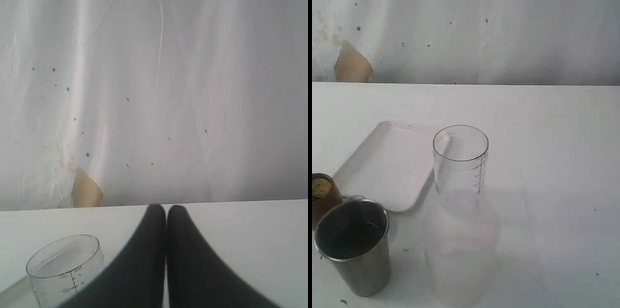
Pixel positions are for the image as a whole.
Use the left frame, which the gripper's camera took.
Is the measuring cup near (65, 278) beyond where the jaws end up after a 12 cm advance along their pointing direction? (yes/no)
Yes.
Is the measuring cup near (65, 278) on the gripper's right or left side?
The measuring cup near (65, 278)? left.
